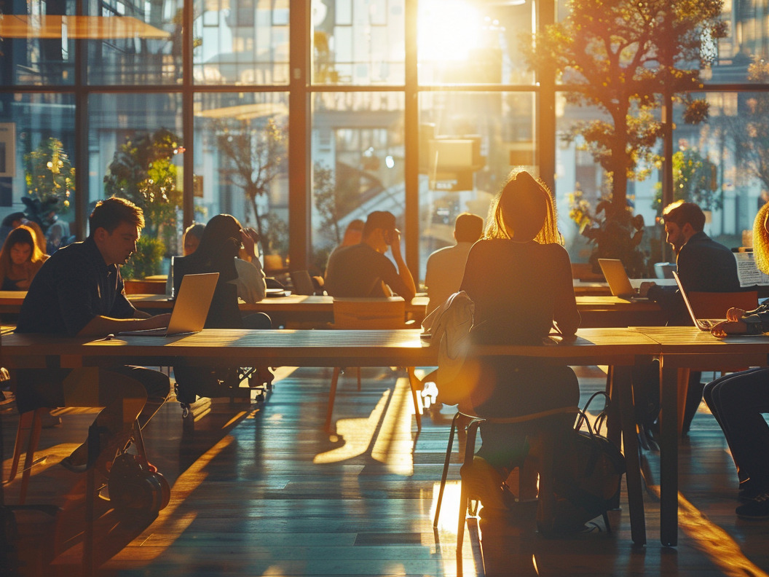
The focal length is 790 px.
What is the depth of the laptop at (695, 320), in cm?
333.2
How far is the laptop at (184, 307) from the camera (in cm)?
311.5
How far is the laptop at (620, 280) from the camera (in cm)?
493.6
